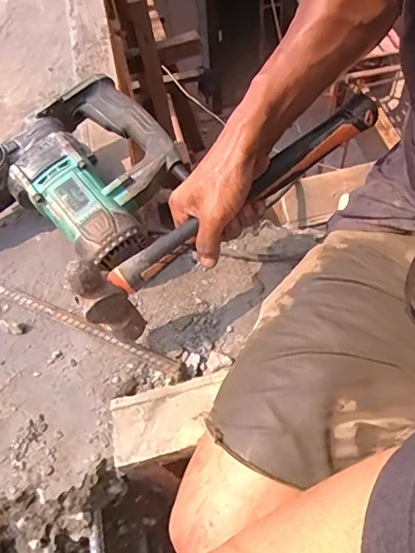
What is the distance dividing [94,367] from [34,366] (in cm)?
7.1

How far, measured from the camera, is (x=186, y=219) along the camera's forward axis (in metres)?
0.471

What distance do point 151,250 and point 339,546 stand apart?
1.198ft

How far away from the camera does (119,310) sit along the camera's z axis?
471 millimetres

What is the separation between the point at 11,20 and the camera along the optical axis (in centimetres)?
90.6

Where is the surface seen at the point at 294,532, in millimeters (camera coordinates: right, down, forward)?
(22, 65, 121)

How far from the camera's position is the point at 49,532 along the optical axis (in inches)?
18.56

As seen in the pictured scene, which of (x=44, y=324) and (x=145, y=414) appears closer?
(x=145, y=414)

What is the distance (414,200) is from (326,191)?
246 millimetres

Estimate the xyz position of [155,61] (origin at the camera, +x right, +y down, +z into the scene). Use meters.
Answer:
(-0.177, -0.730, 1.559)

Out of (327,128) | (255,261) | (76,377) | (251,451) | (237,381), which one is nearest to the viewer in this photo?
(251,451)

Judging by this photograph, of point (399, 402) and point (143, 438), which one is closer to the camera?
point (399, 402)

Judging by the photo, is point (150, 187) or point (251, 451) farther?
point (150, 187)

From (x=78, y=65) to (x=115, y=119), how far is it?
0.261m

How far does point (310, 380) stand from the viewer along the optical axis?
0.390m

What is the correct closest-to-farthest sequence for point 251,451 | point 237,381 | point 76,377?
point 251,451
point 237,381
point 76,377

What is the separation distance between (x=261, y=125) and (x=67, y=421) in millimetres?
362

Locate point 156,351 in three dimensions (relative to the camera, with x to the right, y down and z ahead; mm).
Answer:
(-59, 86, 541)

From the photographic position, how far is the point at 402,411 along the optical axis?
15.23 inches

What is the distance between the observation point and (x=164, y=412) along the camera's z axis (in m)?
0.489

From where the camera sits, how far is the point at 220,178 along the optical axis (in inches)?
16.96

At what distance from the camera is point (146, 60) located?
151.8 cm

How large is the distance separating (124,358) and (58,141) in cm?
27.8
